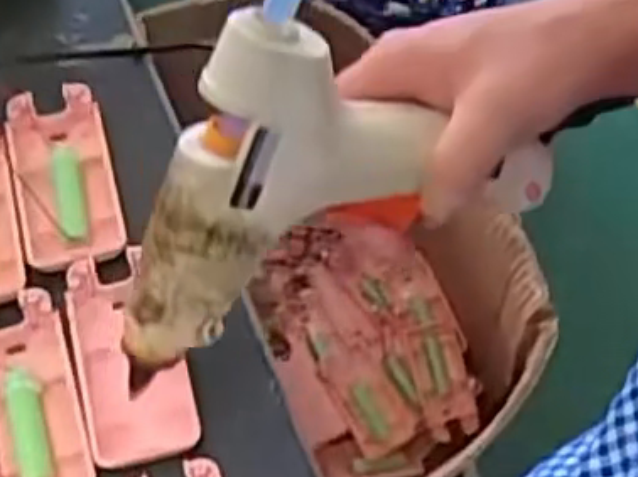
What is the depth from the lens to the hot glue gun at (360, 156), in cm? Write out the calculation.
Edges: (123, 343), (551, 156)
True size parallel to the image plane ≈ 17.2 cm
Size in pixels = sqrt((551 - 123)^2 + (343 - 156)^2) = 467 px
Focal length ≈ 990 px
Distance = focal length * true size / size in pixels = 990 * 17.2 / 467 = 36.5 cm
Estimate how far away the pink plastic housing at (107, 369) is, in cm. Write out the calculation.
Edges: (88, 258), (129, 466)
True size parallel to the image plane ≈ 9.2 cm
Size in pixels = sqrt((129 - 88)^2 + (466 - 258)^2) = 212 px
Distance = focal length * true size / size in pixels = 990 * 9.2 / 212 = 43.0 cm
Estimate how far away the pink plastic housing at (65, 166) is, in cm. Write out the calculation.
Edges: (27, 91), (64, 268)
True size parallel to the image plane ≈ 8.5 cm
Size in pixels = sqrt((64 - 27)^2 + (268 - 91)^2) = 181 px
Distance = focal length * true size / size in pixels = 990 * 8.5 / 181 = 46.5 cm
